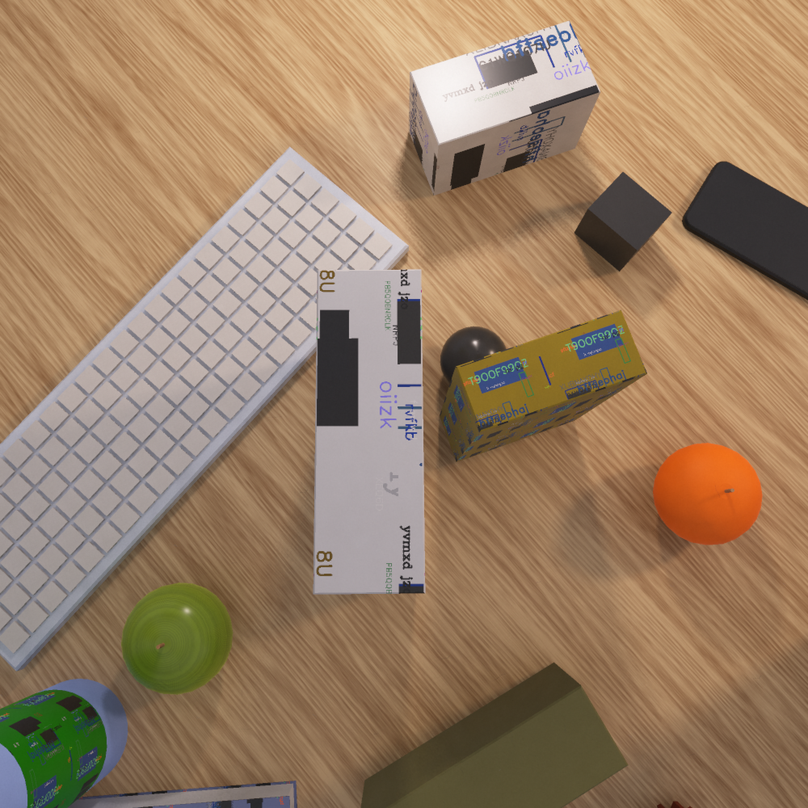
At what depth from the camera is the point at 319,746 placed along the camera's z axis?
549mm

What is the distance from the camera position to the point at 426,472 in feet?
1.913

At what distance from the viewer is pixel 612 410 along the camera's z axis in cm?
59.2

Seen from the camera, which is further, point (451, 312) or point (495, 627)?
point (451, 312)

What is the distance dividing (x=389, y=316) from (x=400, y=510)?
4.08 inches

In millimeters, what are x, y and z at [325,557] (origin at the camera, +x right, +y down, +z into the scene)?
(-40, 79, 382)

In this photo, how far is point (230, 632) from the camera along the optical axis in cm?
52.7

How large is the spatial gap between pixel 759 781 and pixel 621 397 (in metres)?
0.297

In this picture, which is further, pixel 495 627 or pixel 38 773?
pixel 495 627

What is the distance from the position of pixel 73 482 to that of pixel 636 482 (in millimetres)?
431

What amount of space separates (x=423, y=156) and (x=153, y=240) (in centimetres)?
23.1

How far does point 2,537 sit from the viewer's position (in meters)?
0.557

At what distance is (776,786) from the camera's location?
1.789ft

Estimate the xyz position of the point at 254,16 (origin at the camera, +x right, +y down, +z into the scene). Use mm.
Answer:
(-129, -336, 649)

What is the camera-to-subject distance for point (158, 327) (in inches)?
23.01

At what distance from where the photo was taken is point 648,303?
0.607m

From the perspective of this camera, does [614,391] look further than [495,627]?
No
